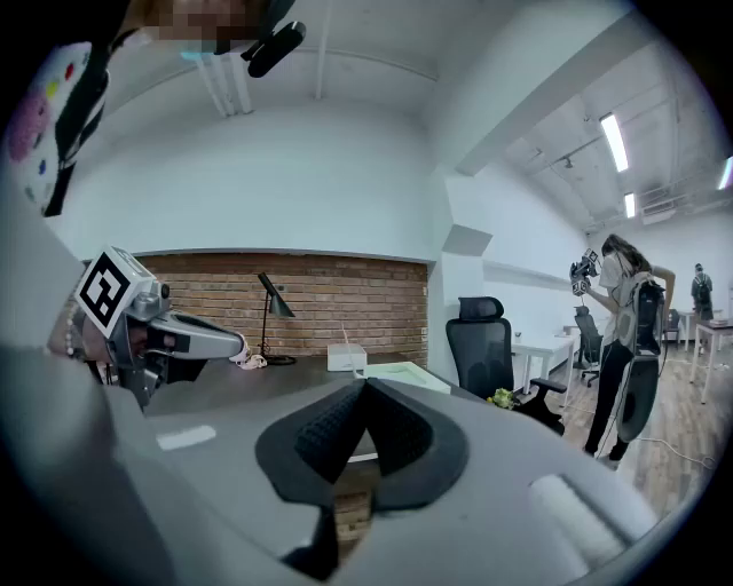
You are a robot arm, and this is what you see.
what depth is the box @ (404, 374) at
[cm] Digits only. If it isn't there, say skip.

74.7

